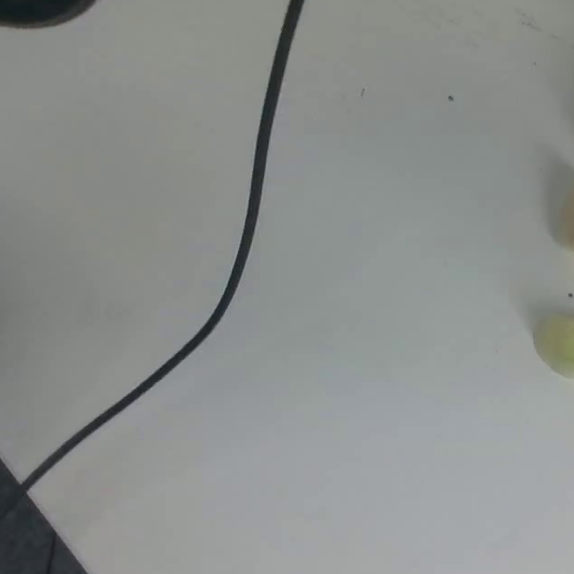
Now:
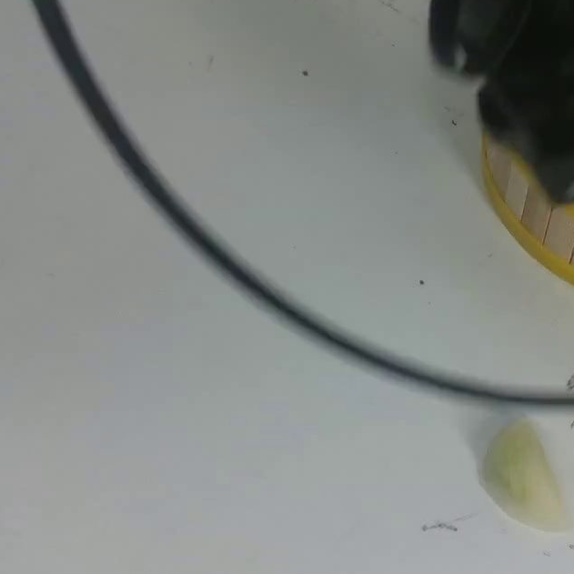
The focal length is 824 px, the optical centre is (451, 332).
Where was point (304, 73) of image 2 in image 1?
[450, 95]
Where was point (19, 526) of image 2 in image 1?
[206, 529]
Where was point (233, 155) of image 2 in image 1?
[386, 178]
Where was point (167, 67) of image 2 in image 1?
[323, 99]
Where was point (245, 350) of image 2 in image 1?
[403, 364]
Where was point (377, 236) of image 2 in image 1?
[526, 251]
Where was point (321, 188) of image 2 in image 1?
[470, 206]
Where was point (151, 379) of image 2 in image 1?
[318, 393]
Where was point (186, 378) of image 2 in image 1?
[349, 392]
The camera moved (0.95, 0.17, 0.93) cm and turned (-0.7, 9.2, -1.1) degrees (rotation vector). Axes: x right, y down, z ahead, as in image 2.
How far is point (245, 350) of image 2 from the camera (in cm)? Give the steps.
In image 1: (403, 364)
Lens distortion: small
Corrected for the turn = (403, 364) rotated by (0.7, -9.2, 1.1) degrees = (267, 352)
Disparity in x = 267 − 245 = 22 px
Pixels from centre = 267 − 451 = -184 px
Depth = (focal length × move right − pixels from centre × move ahead) / disparity = (824 × 0.95 − (-184) × 0.93) / 22 = (782.8 − (-171.12)) / 22 = 953.92 / 22 = 43.4 cm
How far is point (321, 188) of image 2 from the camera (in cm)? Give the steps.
In image 1: (470, 206)
Lens distortion: small
Corrected for the turn = (470, 206) rotated by (0.7, -9.2, 1.1) degrees = (339, 194)
Disparity in x = 339 − 321 = 18 px
Pixels from centre = 339 − 451 = -112 px
Depth = (focal length × move right − pixels from centre × move ahead) / disparity = (824 × 0.95 − (-112) × 0.93) / 18 = (782.8 − (-104.16)) / 18 = 886.96 / 18 = 49.3 cm
